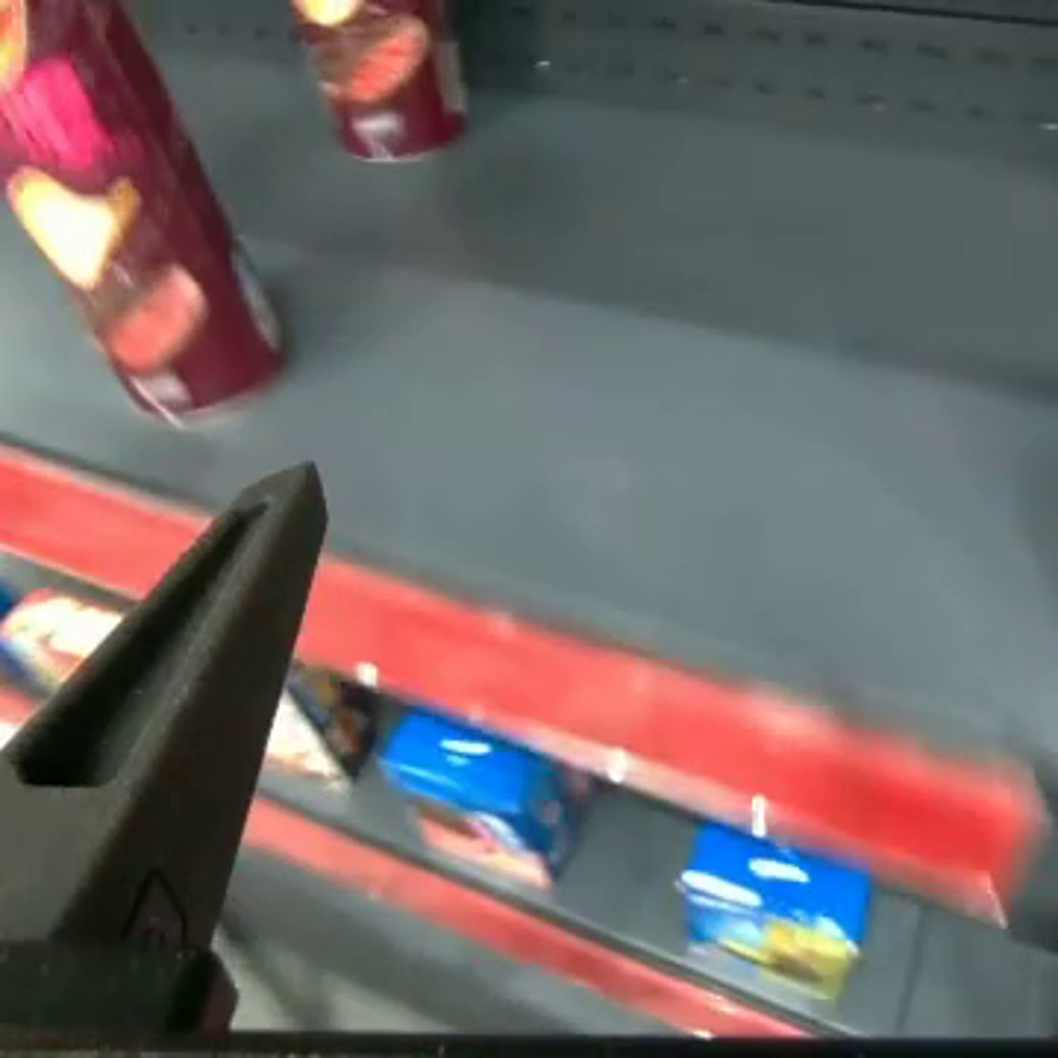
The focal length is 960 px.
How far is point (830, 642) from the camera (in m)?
0.289
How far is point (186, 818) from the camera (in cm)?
8.3
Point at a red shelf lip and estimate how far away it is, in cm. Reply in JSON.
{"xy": [724, 747], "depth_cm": 29.0}
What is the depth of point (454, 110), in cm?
47.1
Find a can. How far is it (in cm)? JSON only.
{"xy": [383, 45], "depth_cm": 43.4}
